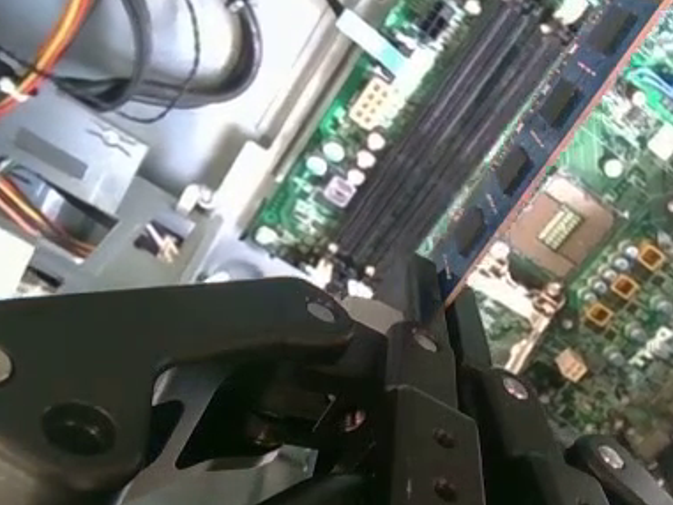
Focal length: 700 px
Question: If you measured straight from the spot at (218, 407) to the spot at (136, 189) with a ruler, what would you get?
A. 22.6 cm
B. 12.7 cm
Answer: A.

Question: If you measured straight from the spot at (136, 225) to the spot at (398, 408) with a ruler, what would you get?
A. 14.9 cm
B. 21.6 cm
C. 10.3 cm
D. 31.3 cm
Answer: B.

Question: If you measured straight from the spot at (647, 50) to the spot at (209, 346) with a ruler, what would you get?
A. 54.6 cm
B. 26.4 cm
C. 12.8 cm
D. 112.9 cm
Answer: B.

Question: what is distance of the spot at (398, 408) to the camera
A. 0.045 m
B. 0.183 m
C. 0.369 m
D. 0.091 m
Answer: D.

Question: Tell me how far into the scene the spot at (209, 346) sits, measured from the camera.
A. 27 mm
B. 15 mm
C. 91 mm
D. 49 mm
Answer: C.

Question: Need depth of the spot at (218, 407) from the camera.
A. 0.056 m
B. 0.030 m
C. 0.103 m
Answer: C.

